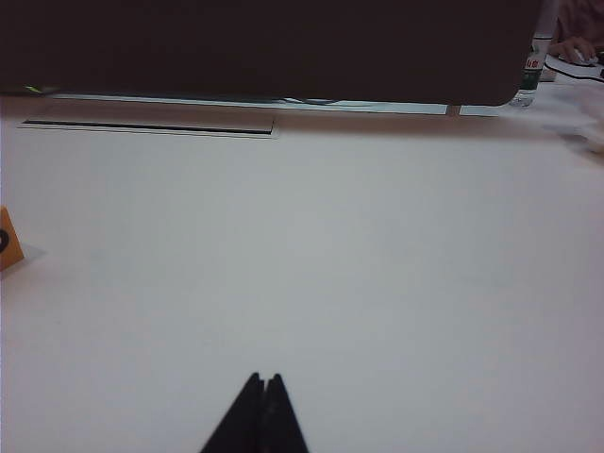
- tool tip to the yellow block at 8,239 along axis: 22.4 cm.
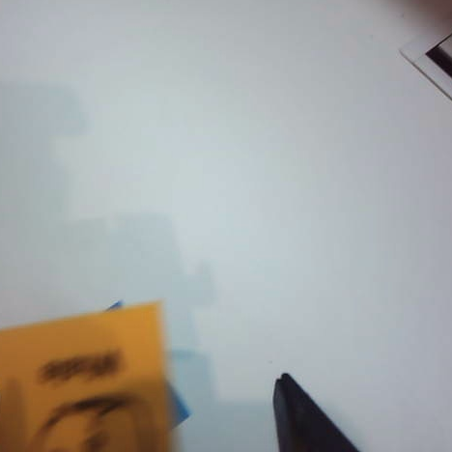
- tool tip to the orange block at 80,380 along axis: 1.4 cm.
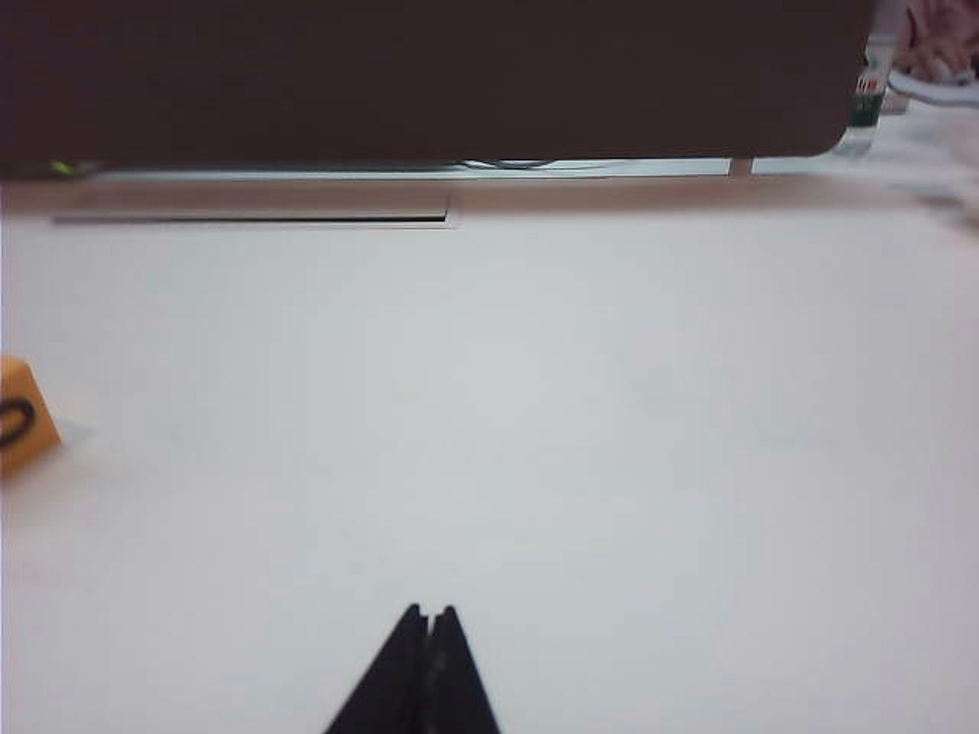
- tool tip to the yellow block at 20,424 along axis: 21.6 cm.
